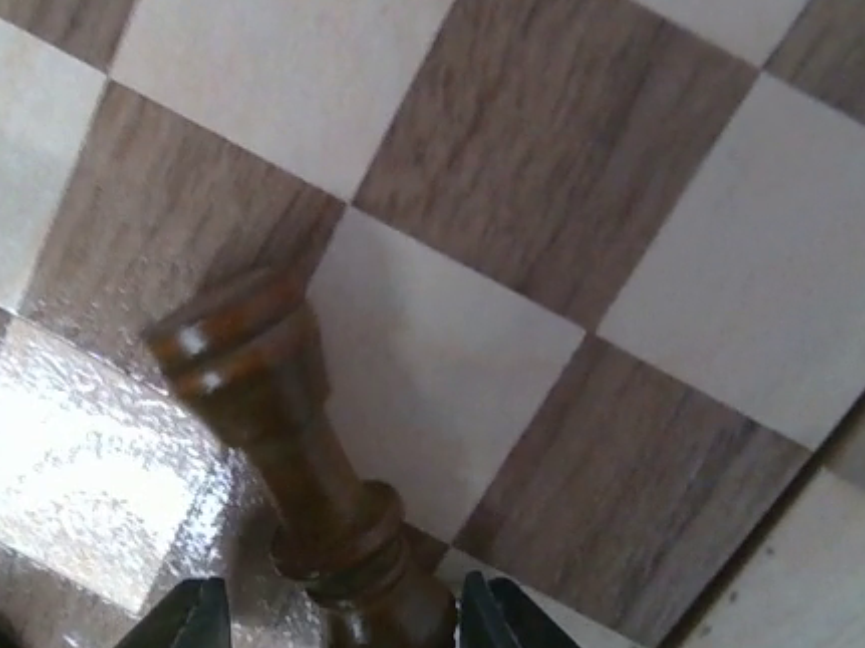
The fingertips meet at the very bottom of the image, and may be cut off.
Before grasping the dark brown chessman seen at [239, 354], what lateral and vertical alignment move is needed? left by 1.1 cm, then up by 3.7 cm
